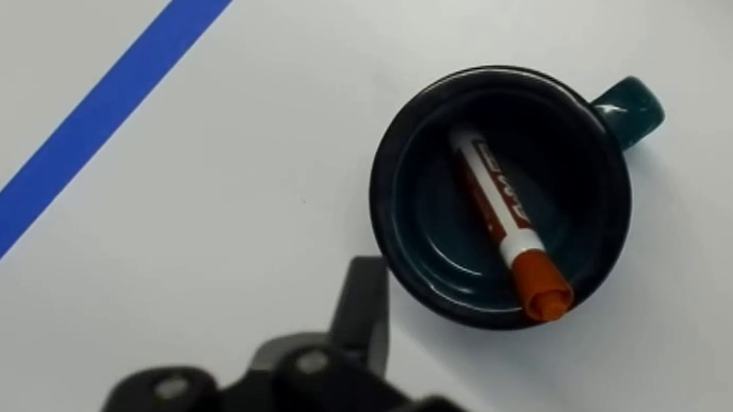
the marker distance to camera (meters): 0.32
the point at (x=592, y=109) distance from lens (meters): 0.30
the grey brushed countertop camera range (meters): Not in the image.
